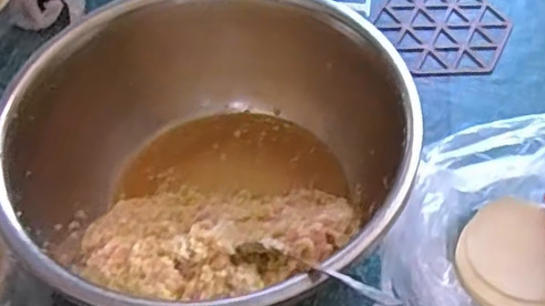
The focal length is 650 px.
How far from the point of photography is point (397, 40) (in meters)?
0.595

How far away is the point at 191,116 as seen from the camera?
532mm

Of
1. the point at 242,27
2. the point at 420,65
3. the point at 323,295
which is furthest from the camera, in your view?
the point at 420,65

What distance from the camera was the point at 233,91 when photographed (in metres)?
0.533

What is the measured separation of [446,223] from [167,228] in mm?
189

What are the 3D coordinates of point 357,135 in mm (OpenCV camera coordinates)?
(65, -13, 489)

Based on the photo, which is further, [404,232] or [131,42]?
[131,42]

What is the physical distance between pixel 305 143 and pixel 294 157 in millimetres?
17

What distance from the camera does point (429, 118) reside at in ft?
1.783

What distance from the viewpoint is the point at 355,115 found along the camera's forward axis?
1.601 feet

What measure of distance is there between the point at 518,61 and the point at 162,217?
0.344 meters

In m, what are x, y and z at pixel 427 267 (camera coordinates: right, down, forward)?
(0.100, 0.074, 0.413)

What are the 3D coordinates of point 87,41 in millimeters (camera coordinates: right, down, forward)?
(-125, -78, 472)

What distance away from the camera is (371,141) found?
0.477 m

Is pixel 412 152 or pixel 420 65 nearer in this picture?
pixel 412 152

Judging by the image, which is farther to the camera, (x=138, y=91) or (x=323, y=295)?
(x=138, y=91)

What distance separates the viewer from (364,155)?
488 mm

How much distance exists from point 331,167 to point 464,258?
13.2 cm

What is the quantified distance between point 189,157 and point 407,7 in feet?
0.864

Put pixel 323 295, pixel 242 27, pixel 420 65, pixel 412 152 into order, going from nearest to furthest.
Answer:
pixel 412 152 < pixel 323 295 < pixel 242 27 < pixel 420 65

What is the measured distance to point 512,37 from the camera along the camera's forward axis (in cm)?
59.1

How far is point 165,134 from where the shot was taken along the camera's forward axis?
530 mm

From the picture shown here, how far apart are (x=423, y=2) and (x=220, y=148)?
0.256 metres
